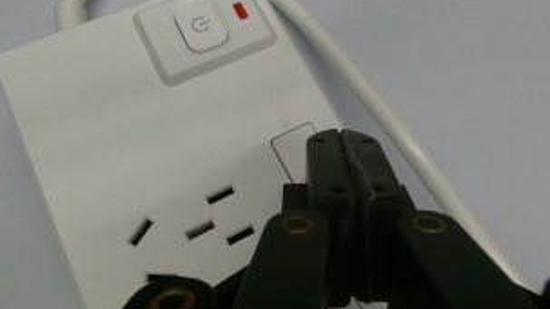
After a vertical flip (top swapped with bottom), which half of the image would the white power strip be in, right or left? left
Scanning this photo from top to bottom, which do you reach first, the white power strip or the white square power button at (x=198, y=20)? the white square power button
